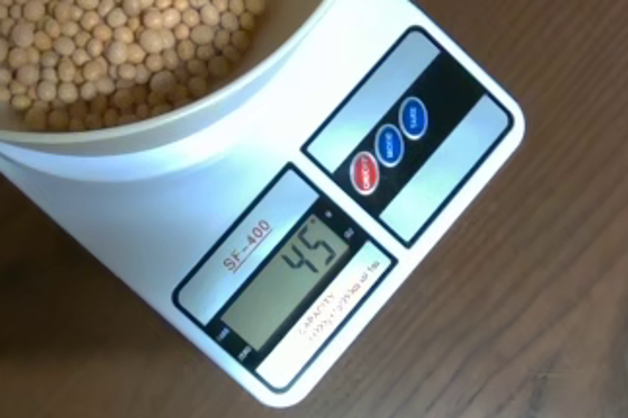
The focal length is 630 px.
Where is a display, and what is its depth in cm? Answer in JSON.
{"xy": [310, 255], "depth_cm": 23.8}
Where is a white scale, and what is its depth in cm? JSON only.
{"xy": [267, 243], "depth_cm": 23.7}
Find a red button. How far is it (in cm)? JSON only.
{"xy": [366, 175], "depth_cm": 24.2}
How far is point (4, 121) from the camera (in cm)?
20.5
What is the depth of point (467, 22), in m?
0.266
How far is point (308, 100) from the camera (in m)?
0.241
